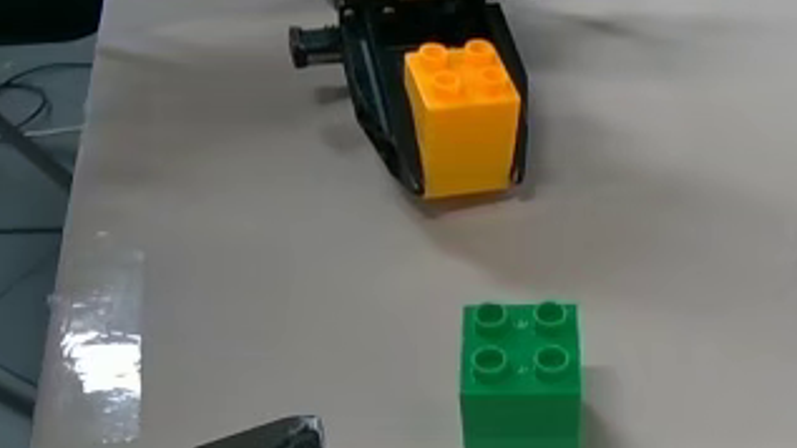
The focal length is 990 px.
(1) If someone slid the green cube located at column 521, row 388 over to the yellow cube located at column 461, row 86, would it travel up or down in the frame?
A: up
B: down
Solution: A
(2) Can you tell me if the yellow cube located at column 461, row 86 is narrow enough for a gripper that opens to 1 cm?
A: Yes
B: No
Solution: B
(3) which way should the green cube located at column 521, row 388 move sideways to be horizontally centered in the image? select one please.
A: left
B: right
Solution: A
